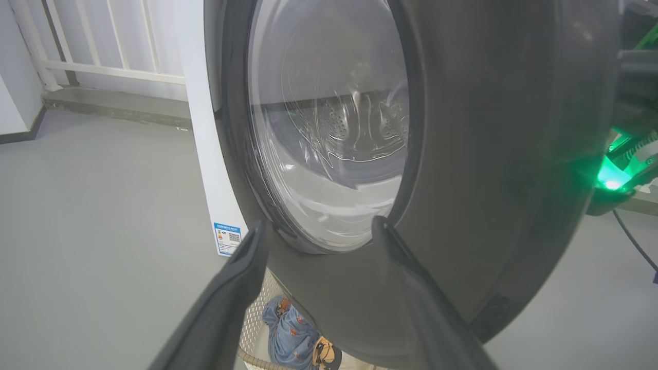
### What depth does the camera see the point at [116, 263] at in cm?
Roughly 62 cm

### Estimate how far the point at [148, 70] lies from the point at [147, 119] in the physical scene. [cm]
Roughly 26 cm

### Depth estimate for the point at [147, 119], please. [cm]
Roughly 130 cm

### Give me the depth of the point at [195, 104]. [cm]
Roughly 45 cm

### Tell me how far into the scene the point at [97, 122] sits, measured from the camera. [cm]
Roughly 128 cm

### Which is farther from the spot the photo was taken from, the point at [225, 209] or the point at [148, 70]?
The point at [148, 70]

